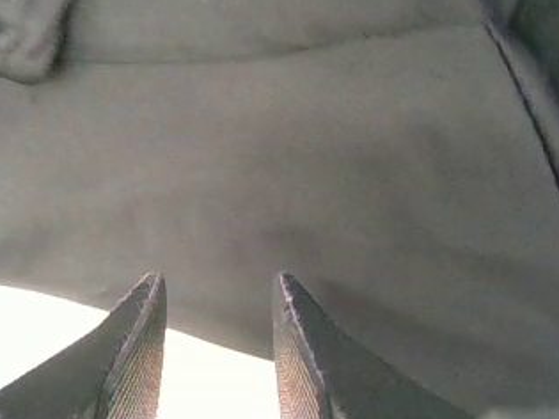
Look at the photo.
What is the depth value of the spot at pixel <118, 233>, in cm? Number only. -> 20.5
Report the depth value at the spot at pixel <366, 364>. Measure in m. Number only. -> 0.096
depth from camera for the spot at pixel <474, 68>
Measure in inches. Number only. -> 6.0
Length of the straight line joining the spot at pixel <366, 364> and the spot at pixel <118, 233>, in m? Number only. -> 0.125
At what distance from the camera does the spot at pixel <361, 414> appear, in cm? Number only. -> 7.8
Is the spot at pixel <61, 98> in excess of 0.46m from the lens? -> No
